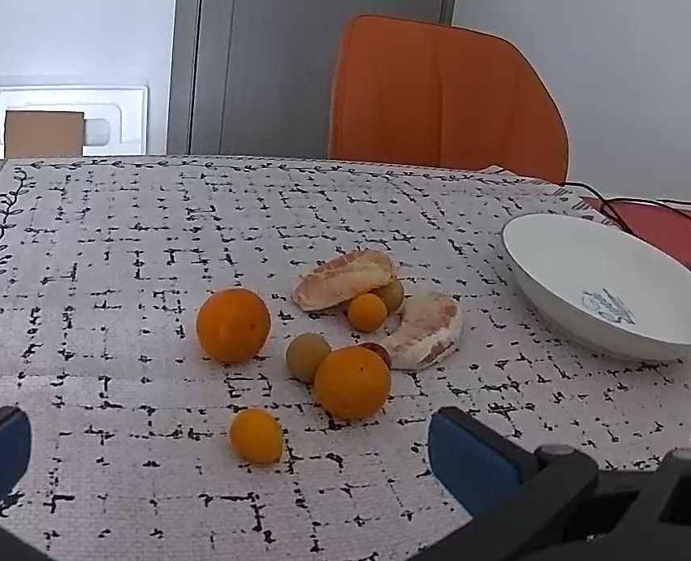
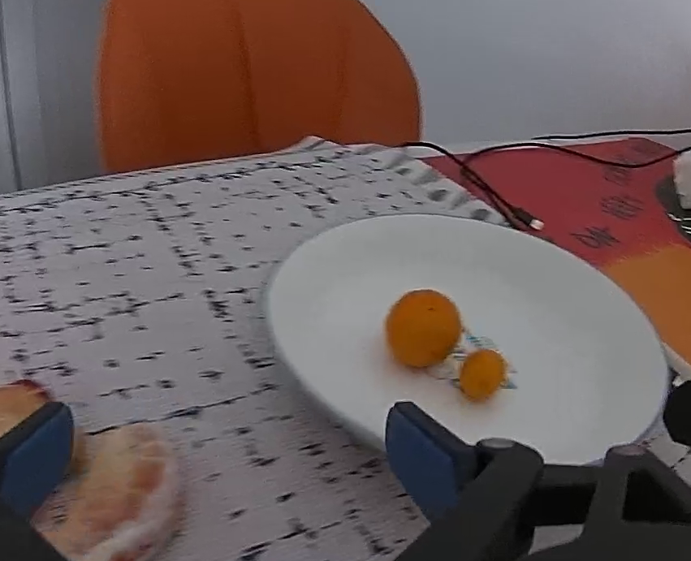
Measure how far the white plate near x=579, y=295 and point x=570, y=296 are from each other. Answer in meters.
0.006 meters

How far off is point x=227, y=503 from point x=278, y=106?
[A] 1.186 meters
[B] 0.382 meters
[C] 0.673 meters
[C] 0.673 meters

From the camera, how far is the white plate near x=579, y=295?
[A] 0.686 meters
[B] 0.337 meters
[B] 0.337 meters

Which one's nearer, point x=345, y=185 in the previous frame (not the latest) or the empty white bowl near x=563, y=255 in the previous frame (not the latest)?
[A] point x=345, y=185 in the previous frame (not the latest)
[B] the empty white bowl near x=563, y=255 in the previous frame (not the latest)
[B] the empty white bowl near x=563, y=255 in the previous frame (not the latest)

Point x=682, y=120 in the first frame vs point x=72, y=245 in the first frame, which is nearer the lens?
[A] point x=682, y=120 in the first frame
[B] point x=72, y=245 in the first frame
[B] point x=72, y=245 in the first frame

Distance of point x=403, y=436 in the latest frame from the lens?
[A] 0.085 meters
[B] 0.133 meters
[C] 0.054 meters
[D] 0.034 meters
[B] 0.133 meters

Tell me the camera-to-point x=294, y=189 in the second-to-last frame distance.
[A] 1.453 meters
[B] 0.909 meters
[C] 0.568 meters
[C] 0.568 meters

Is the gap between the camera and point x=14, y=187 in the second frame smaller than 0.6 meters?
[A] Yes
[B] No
[B] No

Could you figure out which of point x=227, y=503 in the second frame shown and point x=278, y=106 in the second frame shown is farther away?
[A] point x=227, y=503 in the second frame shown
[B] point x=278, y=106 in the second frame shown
[B] point x=278, y=106 in the second frame shown

